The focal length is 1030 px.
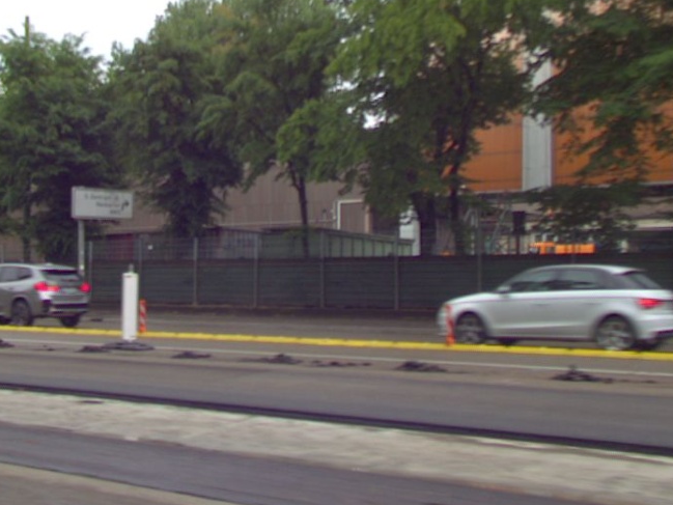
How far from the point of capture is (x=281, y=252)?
1374 inches

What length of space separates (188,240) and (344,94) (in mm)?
10207

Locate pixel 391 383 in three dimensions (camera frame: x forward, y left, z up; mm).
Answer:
(10844, -537, -1307)

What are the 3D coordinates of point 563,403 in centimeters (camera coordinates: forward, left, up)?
(944, -195, -129)

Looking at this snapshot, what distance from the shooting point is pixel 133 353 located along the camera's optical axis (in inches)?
552

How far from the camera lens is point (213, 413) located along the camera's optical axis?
9514mm

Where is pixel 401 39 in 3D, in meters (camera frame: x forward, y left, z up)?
(23.53, -1.37, 4.60)

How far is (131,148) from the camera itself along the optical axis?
3898 cm

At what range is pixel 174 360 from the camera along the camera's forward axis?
13183mm

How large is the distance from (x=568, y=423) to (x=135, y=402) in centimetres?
418

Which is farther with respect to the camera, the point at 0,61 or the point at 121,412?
the point at 0,61

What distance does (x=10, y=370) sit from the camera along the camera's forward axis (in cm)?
1254

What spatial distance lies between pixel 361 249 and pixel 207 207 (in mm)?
5475

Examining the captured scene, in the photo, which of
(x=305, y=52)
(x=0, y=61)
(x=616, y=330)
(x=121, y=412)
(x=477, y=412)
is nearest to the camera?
(x=477, y=412)

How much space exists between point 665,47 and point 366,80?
6.46 metres

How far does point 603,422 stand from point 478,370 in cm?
334

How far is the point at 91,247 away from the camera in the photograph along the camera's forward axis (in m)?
36.5

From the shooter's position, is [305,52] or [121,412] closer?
[121,412]

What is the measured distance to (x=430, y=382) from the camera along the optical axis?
35.6 ft

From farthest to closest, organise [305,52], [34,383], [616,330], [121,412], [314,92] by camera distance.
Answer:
[305,52] → [314,92] → [616,330] → [34,383] → [121,412]

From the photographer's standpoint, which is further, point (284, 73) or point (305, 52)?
point (284, 73)

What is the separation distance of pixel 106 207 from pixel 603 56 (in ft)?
51.5

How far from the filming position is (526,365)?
12.5 meters
